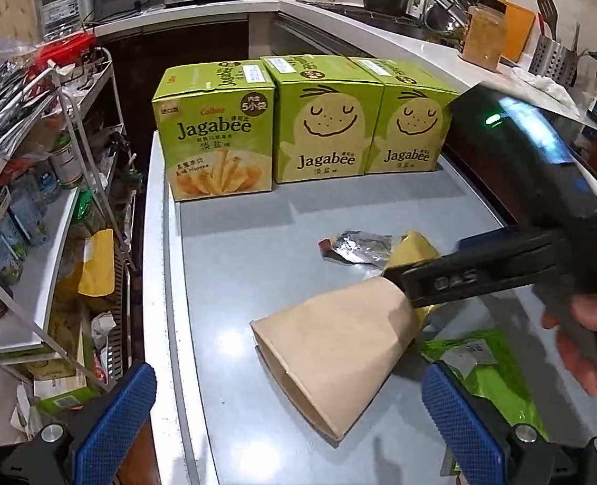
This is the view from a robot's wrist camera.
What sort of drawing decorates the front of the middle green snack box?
a smiling cartoon face
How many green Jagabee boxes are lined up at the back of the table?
There are three green Jagabee boxes.
how far is the surface at x=212, y=363 from the spot at x=332, y=345 in real life
In mm, please. A rough figure will do.
89 mm.
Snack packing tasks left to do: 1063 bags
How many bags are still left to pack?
There are 1063 bags left to pack.
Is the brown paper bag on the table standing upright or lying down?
The brown paper bag is lying down on its side.
